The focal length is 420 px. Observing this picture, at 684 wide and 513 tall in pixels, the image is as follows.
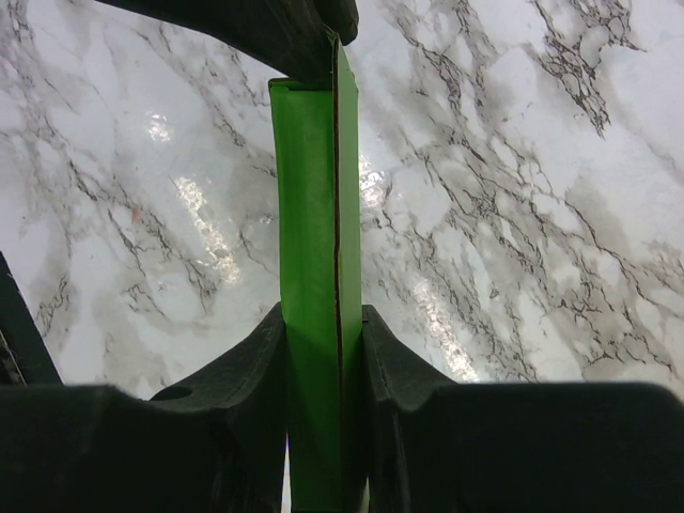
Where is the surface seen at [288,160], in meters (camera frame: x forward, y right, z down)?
(0.116, -0.016, -0.027)

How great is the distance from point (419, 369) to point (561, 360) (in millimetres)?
211

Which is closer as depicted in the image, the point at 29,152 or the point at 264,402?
the point at 264,402

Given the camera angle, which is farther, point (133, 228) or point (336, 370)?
point (133, 228)

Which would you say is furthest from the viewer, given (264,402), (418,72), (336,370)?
(418,72)

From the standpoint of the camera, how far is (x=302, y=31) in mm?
89

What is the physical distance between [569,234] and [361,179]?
0.133m

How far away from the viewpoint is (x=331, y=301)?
0.115 meters

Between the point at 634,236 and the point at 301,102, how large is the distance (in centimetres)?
24.0

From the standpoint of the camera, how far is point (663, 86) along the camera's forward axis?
255 mm

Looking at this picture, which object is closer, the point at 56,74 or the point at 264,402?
the point at 264,402

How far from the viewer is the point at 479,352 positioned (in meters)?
0.260

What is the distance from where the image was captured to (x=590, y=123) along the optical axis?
25.6cm

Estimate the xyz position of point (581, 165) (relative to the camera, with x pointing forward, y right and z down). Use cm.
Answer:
(25.7, 14.6, -5.8)

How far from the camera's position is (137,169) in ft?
0.870

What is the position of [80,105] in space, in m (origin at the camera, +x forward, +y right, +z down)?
(0.266, -0.169, -0.098)

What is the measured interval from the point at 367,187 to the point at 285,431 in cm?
17.4

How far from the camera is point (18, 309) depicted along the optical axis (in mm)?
270

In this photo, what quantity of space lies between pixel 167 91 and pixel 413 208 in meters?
0.172

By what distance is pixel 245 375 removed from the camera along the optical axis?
0.280ft

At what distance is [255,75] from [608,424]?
274 millimetres

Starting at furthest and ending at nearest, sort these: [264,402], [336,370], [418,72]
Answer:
[418,72] > [336,370] > [264,402]

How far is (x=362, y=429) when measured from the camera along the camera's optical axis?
118 millimetres
